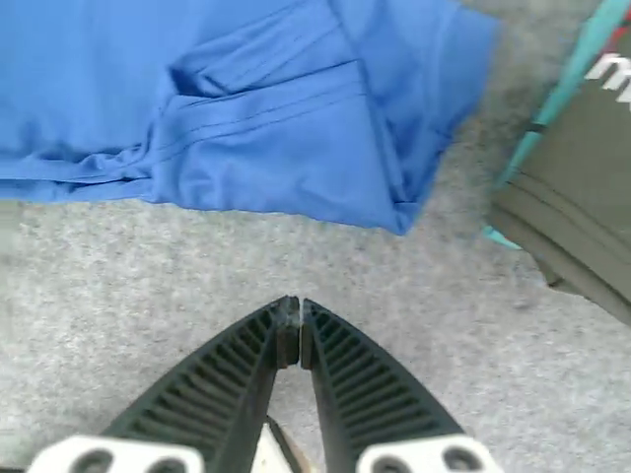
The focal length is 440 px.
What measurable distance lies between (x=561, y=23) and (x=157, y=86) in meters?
0.206

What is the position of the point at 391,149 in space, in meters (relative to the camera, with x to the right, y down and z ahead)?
(0.033, -0.044, 0.222)

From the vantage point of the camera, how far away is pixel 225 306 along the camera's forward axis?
0.252 metres

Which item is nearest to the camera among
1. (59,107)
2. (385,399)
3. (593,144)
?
(385,399)

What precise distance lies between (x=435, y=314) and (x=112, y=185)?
190mm

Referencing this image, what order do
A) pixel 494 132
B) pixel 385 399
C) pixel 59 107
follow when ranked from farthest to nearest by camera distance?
pixel 494 132
pixel 59 107
pixel 385 399

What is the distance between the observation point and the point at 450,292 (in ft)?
0.855

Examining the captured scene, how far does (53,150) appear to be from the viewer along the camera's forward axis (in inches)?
8.67

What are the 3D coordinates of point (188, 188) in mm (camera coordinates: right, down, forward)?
(-68, -24, 222)

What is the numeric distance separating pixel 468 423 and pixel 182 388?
241mm

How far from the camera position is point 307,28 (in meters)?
0.208

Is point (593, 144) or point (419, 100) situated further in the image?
point (419, 100)

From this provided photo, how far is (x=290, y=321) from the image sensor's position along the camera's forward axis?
12.5 centimetres

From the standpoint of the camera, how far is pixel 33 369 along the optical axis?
0.830 ft

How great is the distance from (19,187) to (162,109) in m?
0.086

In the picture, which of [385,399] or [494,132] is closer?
[385,399]

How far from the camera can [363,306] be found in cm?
25.9

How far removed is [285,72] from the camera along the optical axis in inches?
8.45

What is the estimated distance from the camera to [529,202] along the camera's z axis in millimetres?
199

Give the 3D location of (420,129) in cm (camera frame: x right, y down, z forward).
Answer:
(4.8, -5.5, 22.5)

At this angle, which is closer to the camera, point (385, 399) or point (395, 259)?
point (385, 399)

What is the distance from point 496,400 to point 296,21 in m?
0.247

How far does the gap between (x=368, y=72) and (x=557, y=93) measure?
10.2cm
